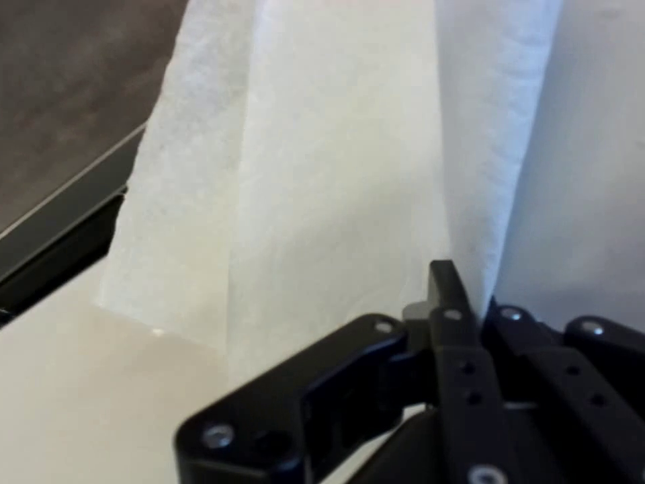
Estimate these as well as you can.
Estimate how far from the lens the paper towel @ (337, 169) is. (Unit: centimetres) 17.1
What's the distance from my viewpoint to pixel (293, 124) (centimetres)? 17.2
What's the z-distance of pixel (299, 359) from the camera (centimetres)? 10.7
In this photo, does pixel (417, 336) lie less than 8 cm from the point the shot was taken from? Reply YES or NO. NO.
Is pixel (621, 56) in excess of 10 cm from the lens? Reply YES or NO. YES.
